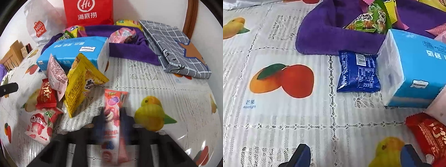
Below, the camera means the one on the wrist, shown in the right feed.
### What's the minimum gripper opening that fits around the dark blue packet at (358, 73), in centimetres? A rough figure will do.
It measures about 4 cm.

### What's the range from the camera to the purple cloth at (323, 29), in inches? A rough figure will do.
8 in from the camera.

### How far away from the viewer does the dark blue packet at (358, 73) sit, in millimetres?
Looks like 197 mm.

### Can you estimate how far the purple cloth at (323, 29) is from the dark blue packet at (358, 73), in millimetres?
~76 mm

